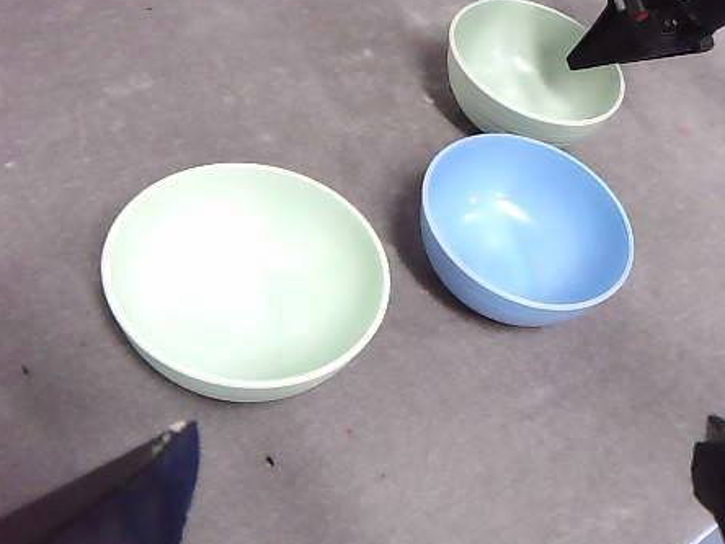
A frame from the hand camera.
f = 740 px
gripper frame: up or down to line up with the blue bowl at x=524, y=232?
Down
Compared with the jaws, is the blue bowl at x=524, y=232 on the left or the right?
Right
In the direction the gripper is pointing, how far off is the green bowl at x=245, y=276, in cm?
28.1 centimetres
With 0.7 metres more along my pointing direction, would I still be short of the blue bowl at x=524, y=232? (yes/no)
No
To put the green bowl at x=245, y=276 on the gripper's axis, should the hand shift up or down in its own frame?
Down
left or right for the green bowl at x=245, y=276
Left
